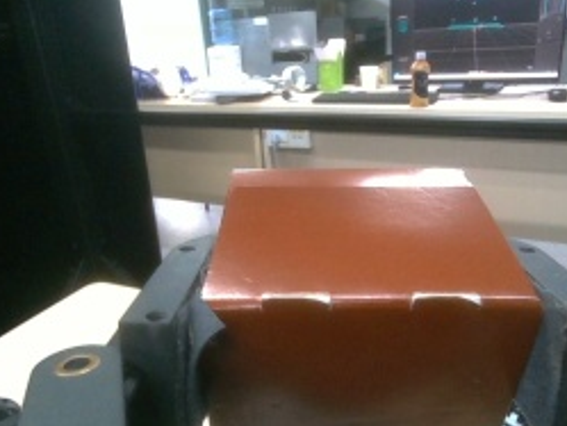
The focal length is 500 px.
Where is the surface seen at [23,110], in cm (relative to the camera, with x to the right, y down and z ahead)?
(-75.9, -29.9, 150.0)

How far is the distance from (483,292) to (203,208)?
2.917 m

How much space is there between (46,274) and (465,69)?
1605 millimetres

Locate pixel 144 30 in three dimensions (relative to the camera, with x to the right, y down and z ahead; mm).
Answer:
(-674, -889, 2497)

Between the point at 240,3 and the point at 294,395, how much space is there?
3.539 meters

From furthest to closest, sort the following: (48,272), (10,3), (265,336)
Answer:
(48,272)
(10,3)
(265,336)

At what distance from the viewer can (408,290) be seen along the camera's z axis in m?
0.075

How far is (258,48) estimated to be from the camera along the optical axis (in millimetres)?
3055

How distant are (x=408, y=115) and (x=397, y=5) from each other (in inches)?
33.14

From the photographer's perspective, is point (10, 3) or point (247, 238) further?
point (10, 3)

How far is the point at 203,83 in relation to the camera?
2147 mm

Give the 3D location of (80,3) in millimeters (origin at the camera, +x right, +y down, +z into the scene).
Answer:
(-555, -576, 1414)

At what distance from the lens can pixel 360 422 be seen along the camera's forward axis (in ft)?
0.278

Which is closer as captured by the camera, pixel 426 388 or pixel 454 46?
pixel 426 388

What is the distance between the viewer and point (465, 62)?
5.835 ft

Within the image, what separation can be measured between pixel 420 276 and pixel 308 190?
3.8 cm

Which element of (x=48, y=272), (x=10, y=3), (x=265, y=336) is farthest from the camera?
(x=48, y=272)

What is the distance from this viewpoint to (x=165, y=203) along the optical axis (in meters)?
3.061

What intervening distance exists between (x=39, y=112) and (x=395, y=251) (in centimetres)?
164.1

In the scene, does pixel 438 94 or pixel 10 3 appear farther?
pixel 438 94

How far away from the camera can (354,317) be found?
0.075 metres

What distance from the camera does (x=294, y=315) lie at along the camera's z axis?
74mm

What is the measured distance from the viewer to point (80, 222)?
1621 millimetres
